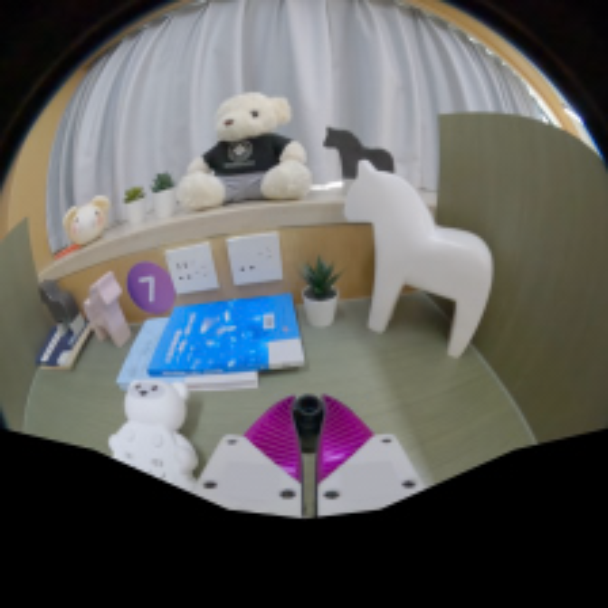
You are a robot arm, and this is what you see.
distance camera to pixel 370,278	44.6 cm
viewer distance to pixel 335,218	37.3 cm
which farther pixel 278,158 or pixel 408,370	pixel 278,158
pixel 278,158 to pixel 424,408 dist	46.1 cm
estimated depth of pixel 346,348	35.8 cm
pixel 408,370 to pixel 435,329 straight line	11.9 cm
